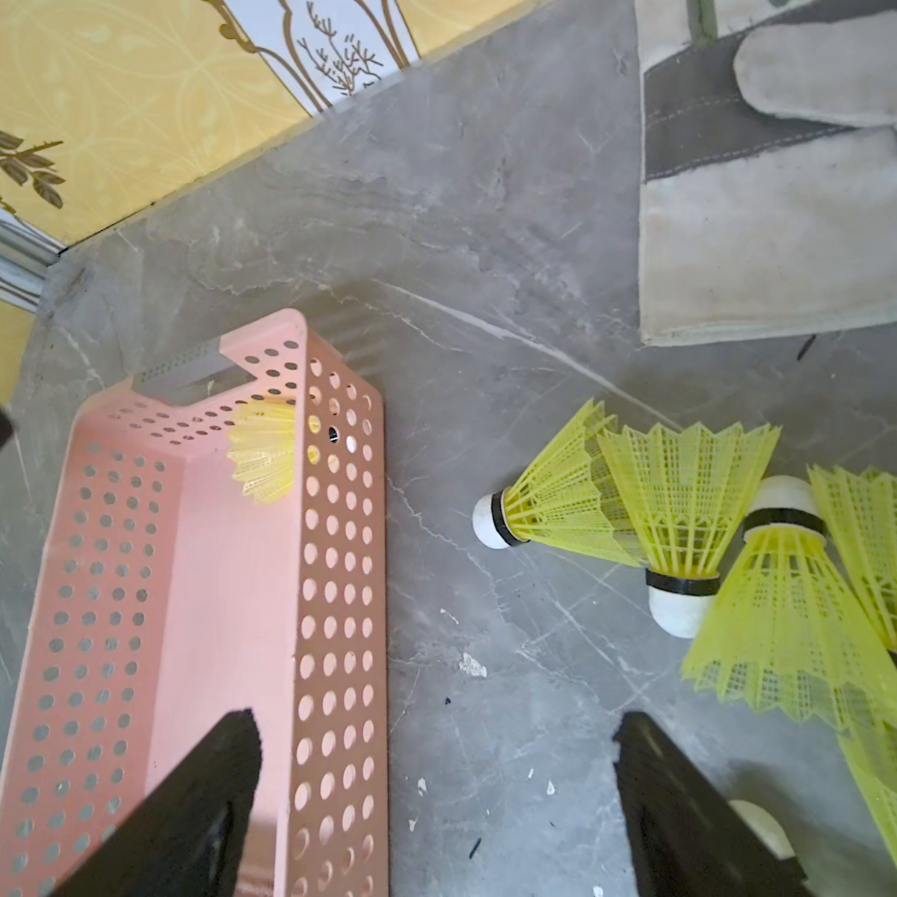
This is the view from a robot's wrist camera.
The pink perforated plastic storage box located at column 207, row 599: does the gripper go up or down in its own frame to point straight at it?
Down.
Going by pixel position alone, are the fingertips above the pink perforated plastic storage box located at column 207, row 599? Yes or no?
No.
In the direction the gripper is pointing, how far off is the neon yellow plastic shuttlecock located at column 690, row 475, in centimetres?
Approx. 10.3 centimetres.
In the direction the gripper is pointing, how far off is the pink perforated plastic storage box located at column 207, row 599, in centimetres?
Approx. 20.9 centimetres.
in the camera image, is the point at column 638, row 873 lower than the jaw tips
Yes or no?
Yes.
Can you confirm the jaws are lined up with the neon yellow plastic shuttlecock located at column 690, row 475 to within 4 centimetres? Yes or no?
No.
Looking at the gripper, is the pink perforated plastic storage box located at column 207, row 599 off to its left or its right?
Left!
